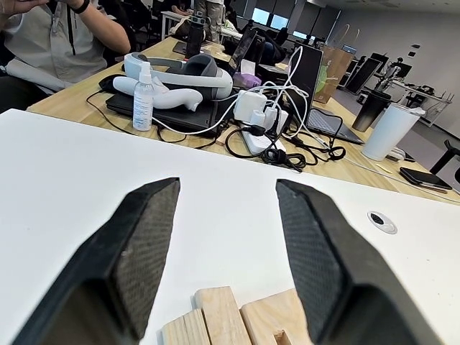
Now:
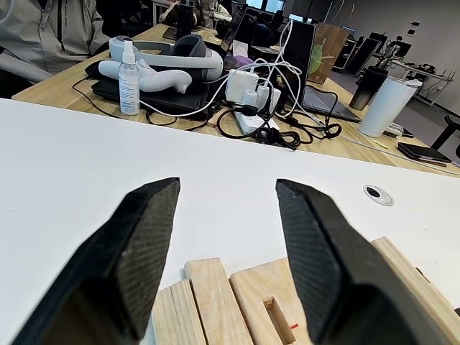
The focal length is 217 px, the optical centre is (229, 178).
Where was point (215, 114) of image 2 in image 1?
[223, 132]
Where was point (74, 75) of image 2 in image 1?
[88, 87]
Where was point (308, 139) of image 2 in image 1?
[313, 161]
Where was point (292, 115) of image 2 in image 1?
[298, 135]
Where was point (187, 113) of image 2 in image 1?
[197, 131]
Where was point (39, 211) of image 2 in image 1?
[54, 230]
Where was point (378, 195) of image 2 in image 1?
[382, 223]
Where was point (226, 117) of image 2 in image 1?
[233, 136]
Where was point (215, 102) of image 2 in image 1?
[224, 121]
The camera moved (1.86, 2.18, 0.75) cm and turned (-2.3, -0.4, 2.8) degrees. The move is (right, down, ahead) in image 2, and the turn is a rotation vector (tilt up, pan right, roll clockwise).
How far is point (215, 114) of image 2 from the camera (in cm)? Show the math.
In image 1: (223, 132)
Lens distortion: small
With the camera's turn undone = (223, 132) rotated by (2.3, 0.4, -2.8) degrees = (222, 123)
Disparity in y = 123 − 114 = 9 px, too small to triangulate
Estimated depth ≈ 56.7 cm
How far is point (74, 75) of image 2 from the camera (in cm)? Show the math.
In image 1: (88, 87)
Lens distortion: small
With the camera's turn undone = (88, 87) rotated by (2.3, 0.4, -2.8) degrees = (83, 84)
Disparity in x = 83 − 74 = 9 px, too small to triangulate
Estimated depth ≈ 57.8 cm
